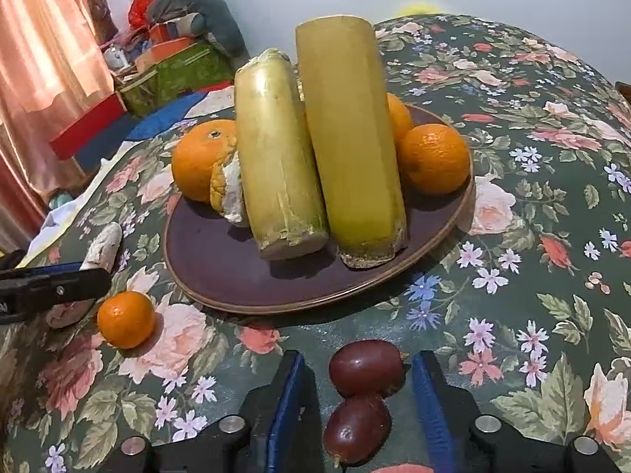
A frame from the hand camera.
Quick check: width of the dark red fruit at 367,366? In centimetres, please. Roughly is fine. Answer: Close to 2 cm.
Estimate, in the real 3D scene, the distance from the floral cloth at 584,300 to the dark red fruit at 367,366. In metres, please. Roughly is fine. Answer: Roughly 0.10 m in a straight line.
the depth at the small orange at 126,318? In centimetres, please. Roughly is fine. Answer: The camera is 14 cm from the small orange at 126,318.
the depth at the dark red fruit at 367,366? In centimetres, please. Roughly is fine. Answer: The depth is 11 cm.
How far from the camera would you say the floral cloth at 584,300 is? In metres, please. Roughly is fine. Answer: Its depth is about 0.13 m.
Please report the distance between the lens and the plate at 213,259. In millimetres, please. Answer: 180 mm or so.
